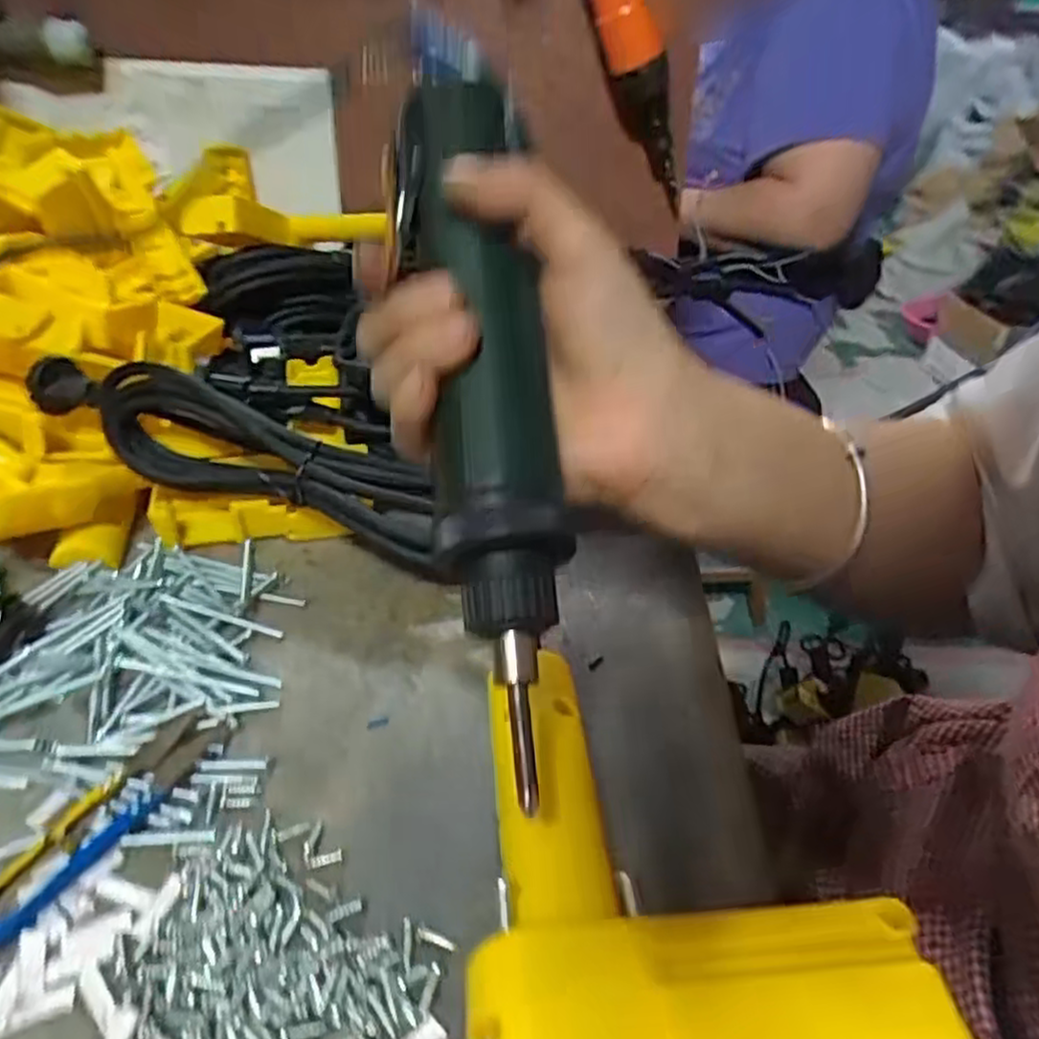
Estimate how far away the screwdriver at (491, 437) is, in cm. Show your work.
Edge pixels: (444, 65), (528, 813)
Physical size across the view: about 23.7 cm
Size in the image = sqrt((528 - 444)^2 + (813 - 65)^2) = 753 px
Focal length: about 740 px
Depth = focal length * physical size / size in the image = 740 * 23.7 / 753 = 23.3 cm
